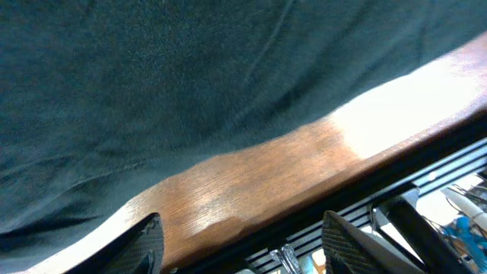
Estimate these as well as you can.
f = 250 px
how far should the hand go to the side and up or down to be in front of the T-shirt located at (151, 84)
Left: 4.5 centimeters; up: 4.2 centimeters.
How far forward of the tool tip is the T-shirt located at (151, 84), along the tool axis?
4.9 centimeters.
